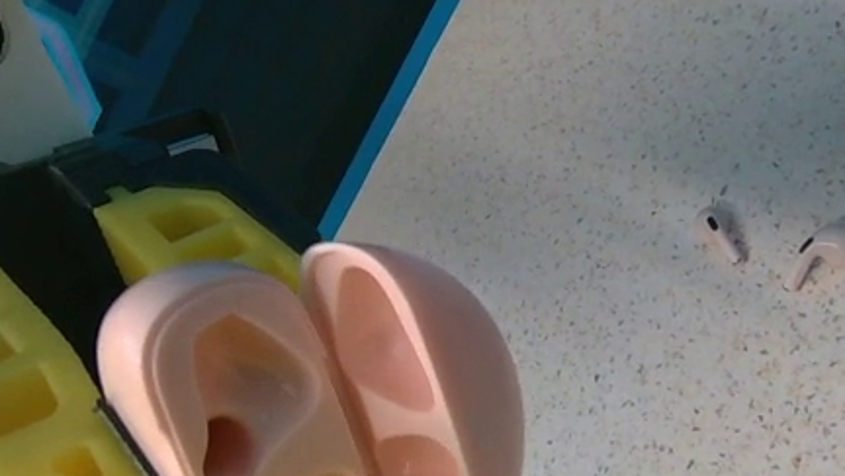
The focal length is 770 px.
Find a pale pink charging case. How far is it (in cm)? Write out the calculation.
Location: (345, 412)
Opposite edges: (119, 418), (520, 408)
Apparent size = sqrt((520 - 119)**2 + (418 - 408)**2) = 401 px
True size ~ 4.8 cm
Depth = focal length * true size / apparent size = 770 * 4.8 / 401 = 9.2 cm
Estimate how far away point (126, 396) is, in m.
0.090
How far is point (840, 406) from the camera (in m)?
0.271
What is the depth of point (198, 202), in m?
0.133
